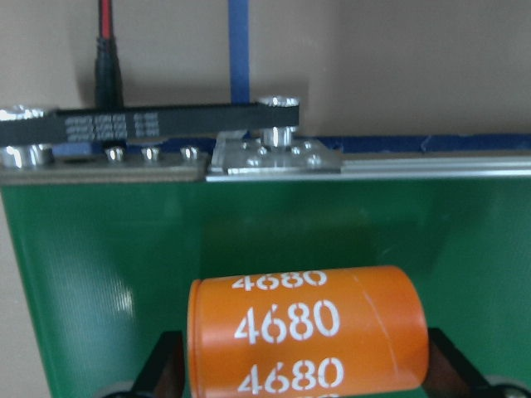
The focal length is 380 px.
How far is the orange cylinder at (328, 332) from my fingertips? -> 3.5cm
